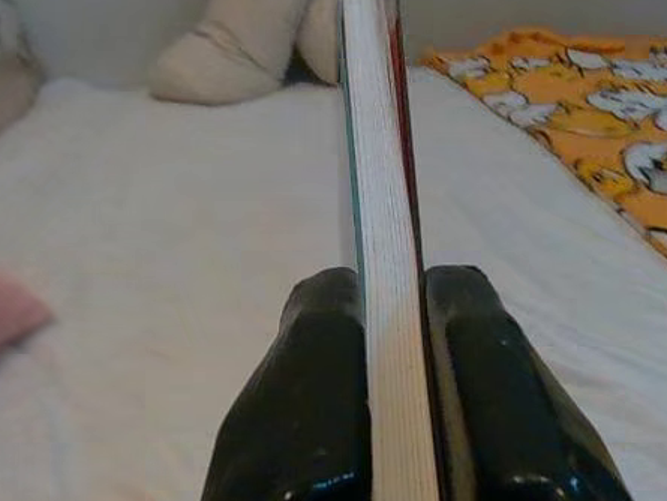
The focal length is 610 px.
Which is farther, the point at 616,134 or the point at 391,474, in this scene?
the point at 616,134

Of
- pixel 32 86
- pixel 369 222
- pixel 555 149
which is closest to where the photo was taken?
pixel 369 222

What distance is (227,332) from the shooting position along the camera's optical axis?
1.592ft

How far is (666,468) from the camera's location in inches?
14.21

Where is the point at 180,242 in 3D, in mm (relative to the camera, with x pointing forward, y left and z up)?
(613, 153, 8)

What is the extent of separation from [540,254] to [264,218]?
0.936 feet

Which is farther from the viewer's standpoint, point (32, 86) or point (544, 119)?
point (32, 86)

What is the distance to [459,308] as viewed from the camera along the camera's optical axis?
7.7cm

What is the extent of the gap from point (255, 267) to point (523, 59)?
2.901ft

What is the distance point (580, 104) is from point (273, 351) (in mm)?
1011

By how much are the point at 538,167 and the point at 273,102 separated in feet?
1.537

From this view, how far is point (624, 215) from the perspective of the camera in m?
0.638

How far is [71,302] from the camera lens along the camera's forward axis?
52.0 cm

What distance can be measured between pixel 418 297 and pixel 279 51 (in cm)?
106.7

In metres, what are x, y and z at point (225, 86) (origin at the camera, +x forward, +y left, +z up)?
(1.031, 0.184, 0.280)

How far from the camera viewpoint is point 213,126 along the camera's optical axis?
0.917 metres

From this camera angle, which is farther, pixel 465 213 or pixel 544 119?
pixel 544 119

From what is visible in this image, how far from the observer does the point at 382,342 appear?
0.080m

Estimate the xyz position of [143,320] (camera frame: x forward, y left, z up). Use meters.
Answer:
(0.499, 0.155, -0.057)

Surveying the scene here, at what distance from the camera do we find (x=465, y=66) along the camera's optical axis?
1.178 m

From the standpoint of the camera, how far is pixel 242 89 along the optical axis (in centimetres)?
104.5

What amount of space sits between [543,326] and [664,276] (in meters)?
0.145

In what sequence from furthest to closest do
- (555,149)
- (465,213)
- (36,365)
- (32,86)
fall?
(32,86) → (555,149) → (465,213) → (36,365)
